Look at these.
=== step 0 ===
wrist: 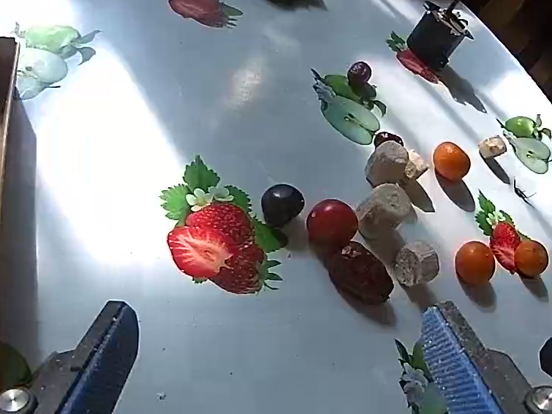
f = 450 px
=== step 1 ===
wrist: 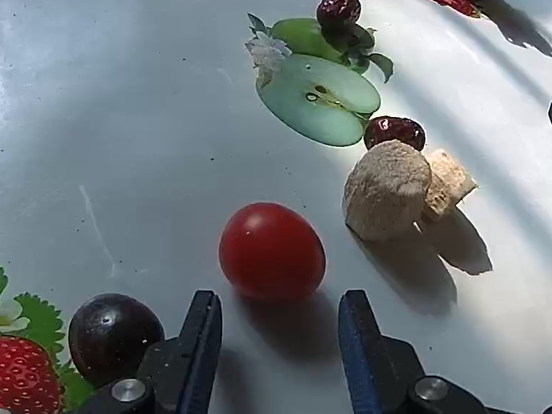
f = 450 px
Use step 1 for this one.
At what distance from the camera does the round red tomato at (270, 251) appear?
From where the picture was taken, the round red tomato at (270, 251) is about 0.121 m away.

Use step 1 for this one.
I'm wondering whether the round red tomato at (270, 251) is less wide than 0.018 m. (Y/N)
N.

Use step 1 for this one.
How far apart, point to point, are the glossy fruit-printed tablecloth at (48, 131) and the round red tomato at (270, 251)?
The actual distance between the glossy fruit-printed tablecloth at (48, 131) and the round red tomato at (270, 251) is close to 0.101 m.

